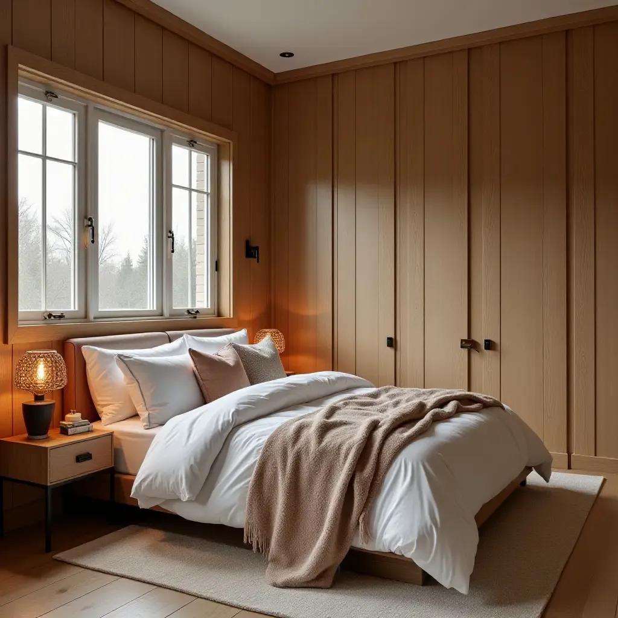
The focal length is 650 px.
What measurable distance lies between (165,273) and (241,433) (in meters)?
1.81

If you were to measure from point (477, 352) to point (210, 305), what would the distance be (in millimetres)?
1995

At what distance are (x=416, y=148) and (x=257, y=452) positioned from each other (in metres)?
2.96

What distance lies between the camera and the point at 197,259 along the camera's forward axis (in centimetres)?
482

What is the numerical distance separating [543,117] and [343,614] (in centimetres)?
355

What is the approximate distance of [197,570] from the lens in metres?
2.71

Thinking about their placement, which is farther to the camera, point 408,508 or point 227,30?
point 227,30

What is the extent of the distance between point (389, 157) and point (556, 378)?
2.03m

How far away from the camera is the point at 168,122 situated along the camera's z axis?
437cm

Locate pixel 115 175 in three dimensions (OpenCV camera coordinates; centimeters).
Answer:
(-120, -83, 404)

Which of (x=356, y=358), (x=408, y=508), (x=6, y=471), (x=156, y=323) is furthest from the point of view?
(x=356, y=358)

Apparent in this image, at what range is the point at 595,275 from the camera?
4305 mm

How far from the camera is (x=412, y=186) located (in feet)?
16.1

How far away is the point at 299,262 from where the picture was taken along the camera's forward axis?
5.40 meters

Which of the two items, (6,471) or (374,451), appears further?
(6,471)

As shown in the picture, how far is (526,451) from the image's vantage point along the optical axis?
3496mm

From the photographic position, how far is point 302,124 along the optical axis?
537cm

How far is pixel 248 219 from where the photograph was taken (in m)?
5.20

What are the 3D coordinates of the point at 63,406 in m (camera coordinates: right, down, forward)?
(-1.33, 0.53, 3.52)

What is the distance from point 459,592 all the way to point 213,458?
1.15 metres

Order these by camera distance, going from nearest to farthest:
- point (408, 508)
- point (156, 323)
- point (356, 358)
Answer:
1. point (408, 508)
2. point (156, 323)
3. point (356, 358)

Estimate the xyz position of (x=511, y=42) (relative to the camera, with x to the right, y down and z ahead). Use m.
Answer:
(1.42, -1.87, 4.55)
